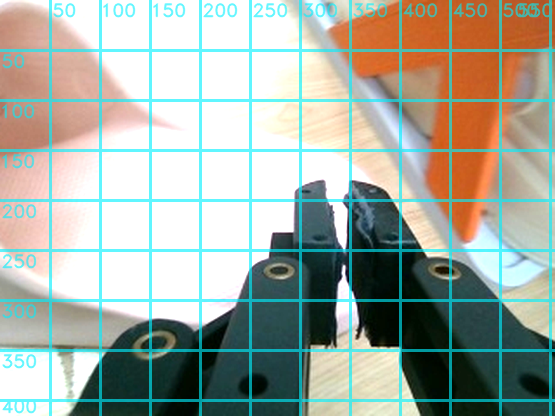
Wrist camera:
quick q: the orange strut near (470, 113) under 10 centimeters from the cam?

No.

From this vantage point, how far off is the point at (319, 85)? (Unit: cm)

21.9

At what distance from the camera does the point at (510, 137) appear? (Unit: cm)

16.5

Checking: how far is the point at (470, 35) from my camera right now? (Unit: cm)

14.1

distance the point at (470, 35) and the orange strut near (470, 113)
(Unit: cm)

3.0

